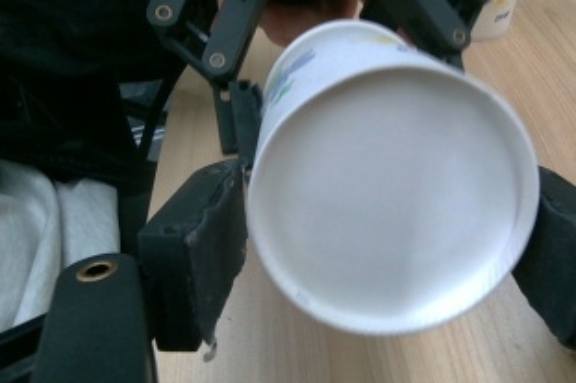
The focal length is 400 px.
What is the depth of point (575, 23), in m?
0.336
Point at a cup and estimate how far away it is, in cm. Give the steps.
Pixel: (389, 200)
Endpoints: (308, 314), (451, 67)
Size in the image = sqrt((451 - 308)^2 + (314 - 67)^2) = 285 px
Physical size ≈ 5.1 cm
Depth = focal length * physical size / size in the image = 400 * 5.1 / 285 = 7.2 cm
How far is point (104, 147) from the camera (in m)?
0.354
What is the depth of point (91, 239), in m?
0.285
